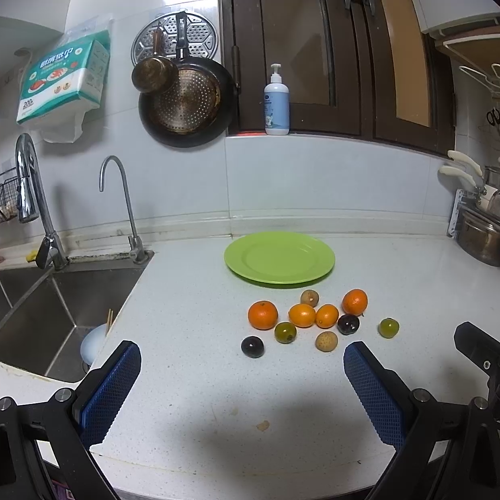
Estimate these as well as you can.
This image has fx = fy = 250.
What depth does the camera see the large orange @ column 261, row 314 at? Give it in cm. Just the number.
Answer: 32.1
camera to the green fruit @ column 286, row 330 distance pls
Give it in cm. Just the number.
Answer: 30.1
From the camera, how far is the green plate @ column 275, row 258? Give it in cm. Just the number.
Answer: 49.9
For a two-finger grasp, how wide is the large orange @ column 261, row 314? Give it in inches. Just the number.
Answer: 1.6
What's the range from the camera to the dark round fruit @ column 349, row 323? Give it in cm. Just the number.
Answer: 30.3
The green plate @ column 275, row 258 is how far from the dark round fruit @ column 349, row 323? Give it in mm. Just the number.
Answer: 231
